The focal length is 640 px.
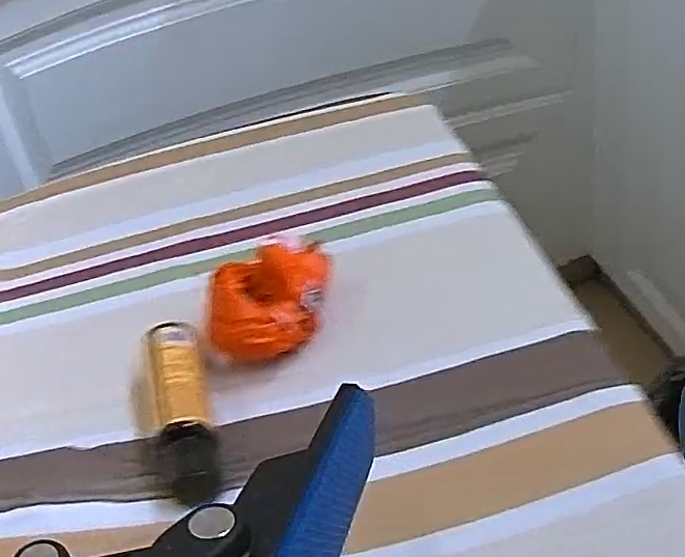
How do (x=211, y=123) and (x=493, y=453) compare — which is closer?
(x=493, y=453)

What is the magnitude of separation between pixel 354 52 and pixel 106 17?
0.971 feet

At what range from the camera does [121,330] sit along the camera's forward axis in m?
0.282

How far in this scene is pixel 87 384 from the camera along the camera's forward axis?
0.847 feet

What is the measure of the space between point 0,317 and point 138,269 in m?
0.088

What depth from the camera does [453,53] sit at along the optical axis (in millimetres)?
739

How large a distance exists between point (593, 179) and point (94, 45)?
0.716 m

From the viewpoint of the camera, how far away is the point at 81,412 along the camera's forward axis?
246 millimetres

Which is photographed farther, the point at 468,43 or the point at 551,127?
the point at 551,127

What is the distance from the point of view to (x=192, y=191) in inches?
14.41

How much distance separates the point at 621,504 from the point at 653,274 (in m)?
0.733

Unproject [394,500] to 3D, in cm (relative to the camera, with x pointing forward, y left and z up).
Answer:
(18.7, -1.3, -6.8)

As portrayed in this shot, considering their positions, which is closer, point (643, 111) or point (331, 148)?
point (331, 148)

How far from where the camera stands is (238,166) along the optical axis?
37.9 cm

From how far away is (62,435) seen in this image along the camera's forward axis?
239 millimetres

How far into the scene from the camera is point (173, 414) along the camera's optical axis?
0.679 feet

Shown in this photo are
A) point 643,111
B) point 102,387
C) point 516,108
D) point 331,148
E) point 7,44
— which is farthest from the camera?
point 516,108

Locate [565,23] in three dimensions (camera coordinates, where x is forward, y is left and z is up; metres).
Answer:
(0.736, -0.275, 0.331)

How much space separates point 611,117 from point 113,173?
2.130 feet

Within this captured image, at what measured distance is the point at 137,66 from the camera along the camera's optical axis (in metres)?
0.666

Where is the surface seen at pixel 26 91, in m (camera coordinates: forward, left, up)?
(0.652, 0.381, 0.199)

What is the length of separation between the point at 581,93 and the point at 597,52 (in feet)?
0.231

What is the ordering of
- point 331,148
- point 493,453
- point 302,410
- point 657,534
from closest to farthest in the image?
point 657,534, point 493,453, point 302,410, point 331,148
